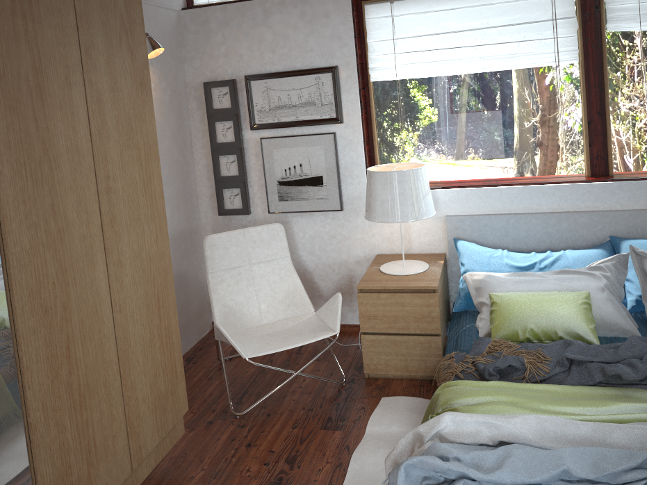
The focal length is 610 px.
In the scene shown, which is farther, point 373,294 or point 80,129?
point 373,294

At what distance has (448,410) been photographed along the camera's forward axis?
2.33 meters

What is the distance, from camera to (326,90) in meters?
3.68

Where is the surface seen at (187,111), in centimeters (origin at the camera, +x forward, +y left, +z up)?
(397, 91, 87)

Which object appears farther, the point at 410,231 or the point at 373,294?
the point at 410,231

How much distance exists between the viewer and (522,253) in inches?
137

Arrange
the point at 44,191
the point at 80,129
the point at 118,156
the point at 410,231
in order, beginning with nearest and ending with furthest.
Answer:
1. the point at 44,191
2. the point at 80,129
3. the point at 118,156
4. the point at 410,231

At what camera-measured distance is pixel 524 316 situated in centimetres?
292

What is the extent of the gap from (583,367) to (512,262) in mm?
974

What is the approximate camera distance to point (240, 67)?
3825 millimetres

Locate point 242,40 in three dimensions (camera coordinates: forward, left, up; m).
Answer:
(3.77, 0.53, 1.30)

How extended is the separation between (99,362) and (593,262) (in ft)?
7.89

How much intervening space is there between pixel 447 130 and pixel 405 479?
2.27 m

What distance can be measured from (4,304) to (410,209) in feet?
6.78

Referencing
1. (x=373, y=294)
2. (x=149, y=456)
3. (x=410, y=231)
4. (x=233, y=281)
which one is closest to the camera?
(x=149, y=456)

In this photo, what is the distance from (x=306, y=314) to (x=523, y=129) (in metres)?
1.69

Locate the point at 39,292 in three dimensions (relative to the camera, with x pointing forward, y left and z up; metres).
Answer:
(1.90, 0.87, -0.15)

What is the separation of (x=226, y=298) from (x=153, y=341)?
1.00 meters

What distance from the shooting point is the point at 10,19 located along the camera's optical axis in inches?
68.0

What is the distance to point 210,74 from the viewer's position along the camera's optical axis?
389 centimetres

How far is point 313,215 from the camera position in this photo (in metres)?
3.95

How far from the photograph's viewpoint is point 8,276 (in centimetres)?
179
